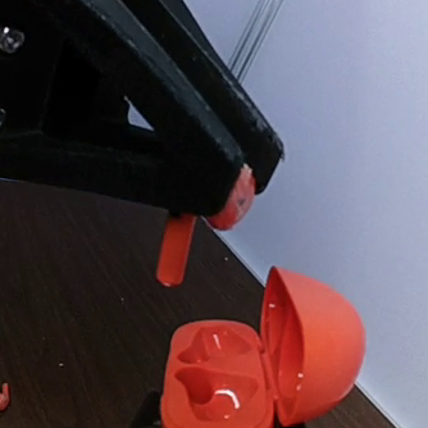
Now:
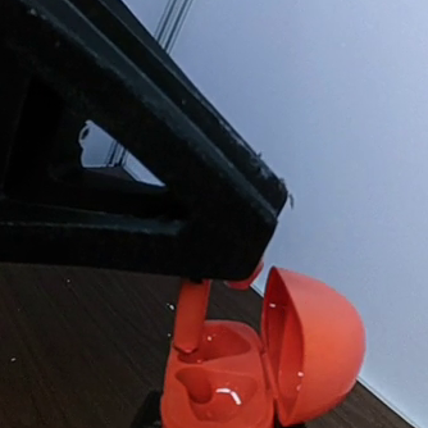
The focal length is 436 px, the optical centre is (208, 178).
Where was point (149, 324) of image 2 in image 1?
hidden
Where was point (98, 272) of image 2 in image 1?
[151, 293]
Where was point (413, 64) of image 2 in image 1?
out of view
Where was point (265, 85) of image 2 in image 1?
[328, 127]
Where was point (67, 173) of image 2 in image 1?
moved
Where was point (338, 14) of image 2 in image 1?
[402, 62]
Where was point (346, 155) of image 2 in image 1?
[401, 201]
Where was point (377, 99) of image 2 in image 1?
out of view
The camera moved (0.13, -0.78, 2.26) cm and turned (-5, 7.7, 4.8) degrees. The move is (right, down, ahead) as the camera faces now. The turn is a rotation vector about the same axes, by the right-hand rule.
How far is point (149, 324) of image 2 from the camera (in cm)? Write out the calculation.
Same point in image 1: hidden, so can't triangulate
Depth ≈ 52.0 cm
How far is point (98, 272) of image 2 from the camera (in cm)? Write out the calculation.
Same point in image 1: (151, 293)
Lens distortion: too large to triangulate
Depth ≈ 56.7 cm
